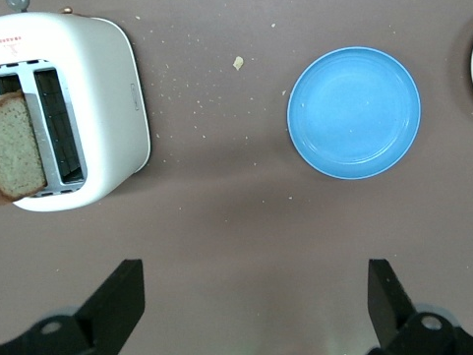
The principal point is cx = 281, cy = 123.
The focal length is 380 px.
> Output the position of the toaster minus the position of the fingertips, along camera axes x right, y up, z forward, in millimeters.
(-213, 125, 239)
